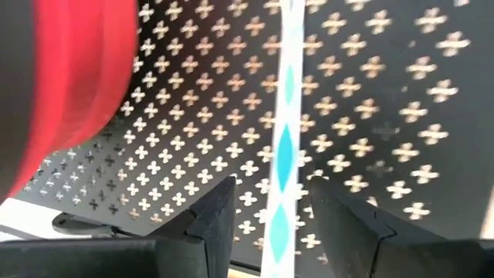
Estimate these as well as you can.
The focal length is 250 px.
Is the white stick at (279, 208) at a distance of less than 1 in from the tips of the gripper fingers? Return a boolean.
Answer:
True
